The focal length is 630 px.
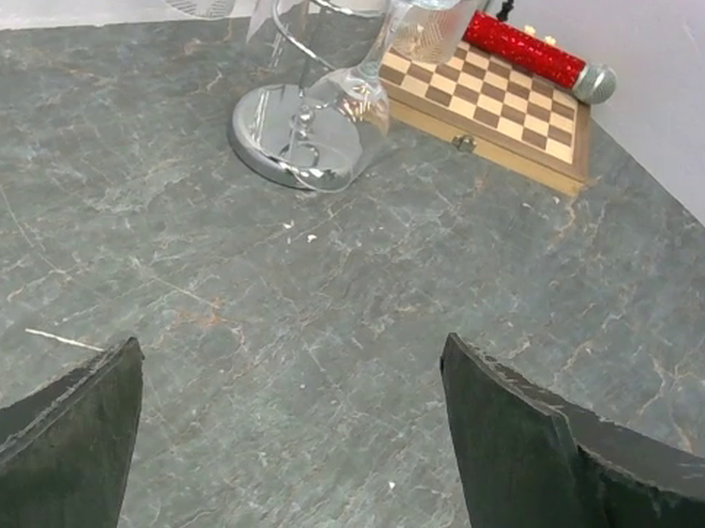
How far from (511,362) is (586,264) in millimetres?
180

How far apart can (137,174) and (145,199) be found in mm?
32

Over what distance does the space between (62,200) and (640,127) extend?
735mm

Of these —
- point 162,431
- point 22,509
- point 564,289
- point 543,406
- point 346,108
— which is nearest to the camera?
point 22,509

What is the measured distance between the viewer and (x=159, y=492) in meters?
0.397

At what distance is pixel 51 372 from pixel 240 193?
243 millimetres

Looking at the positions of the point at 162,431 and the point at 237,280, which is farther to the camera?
the point at 237,280

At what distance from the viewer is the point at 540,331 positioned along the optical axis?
0.598 m

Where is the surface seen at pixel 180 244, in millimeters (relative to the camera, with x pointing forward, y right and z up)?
(530, -148, 17)

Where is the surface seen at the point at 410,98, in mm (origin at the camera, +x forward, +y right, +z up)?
(737, 65, 190)

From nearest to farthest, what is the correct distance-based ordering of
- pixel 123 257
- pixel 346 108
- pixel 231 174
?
pixel 123 257 < pixel 346 108 < pixel 231 174

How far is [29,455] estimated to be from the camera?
0.269ft

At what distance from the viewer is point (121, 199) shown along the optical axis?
54.0 cm

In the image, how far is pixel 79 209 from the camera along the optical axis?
0.519 meters

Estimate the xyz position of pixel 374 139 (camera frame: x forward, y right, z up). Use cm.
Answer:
(59.3, 1.8, 11.6)

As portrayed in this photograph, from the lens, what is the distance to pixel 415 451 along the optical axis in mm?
476

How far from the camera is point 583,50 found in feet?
3.045

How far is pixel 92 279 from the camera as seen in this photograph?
0.481m

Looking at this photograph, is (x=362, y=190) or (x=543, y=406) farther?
(x=362, y=190)

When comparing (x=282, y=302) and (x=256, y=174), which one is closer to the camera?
(x=282, y=302)

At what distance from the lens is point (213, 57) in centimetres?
71.2

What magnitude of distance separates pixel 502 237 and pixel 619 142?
1.041ft

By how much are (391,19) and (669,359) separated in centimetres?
42.1
